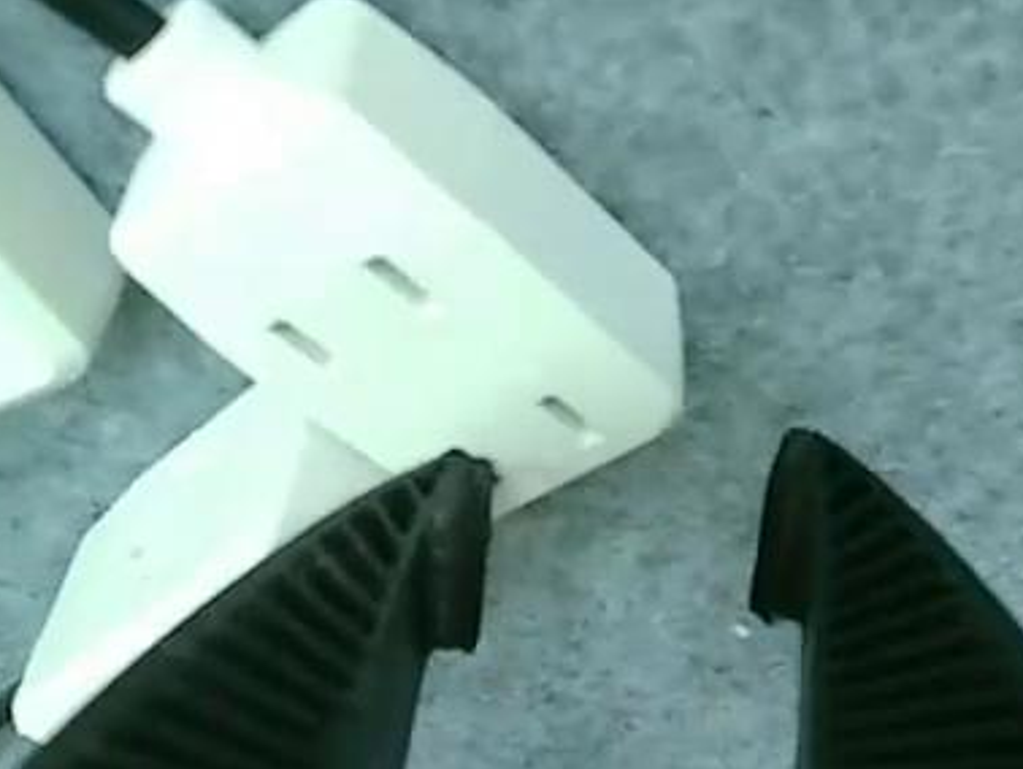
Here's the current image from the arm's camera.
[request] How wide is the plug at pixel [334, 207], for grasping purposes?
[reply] approximately 4.4cm
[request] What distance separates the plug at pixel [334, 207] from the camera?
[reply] approximately 13.3cm
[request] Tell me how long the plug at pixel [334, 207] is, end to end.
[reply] approximately 7.6cm
